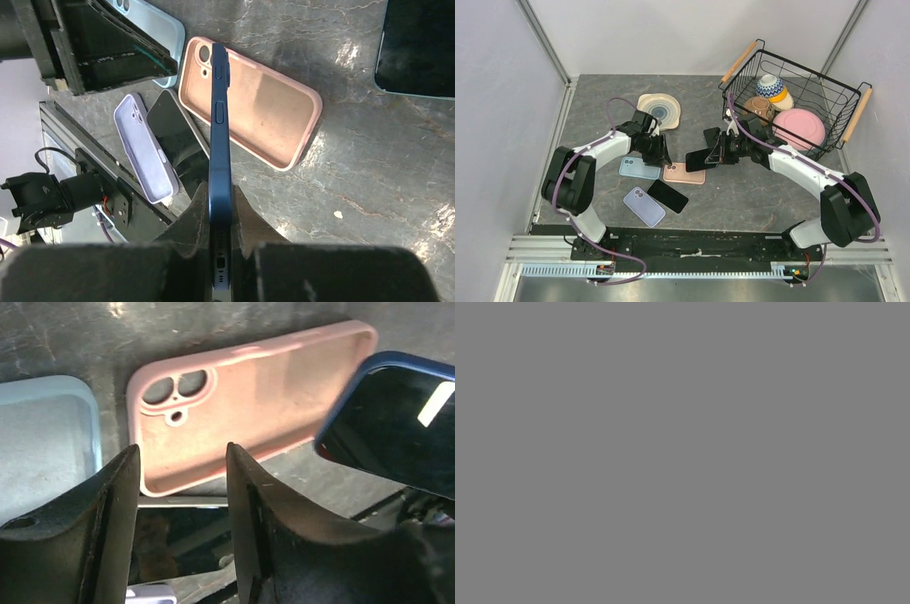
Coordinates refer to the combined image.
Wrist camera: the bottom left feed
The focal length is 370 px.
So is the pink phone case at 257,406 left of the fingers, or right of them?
right
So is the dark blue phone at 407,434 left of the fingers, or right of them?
right
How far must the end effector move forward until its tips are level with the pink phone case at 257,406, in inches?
2
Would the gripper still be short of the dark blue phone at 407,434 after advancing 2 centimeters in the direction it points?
No.
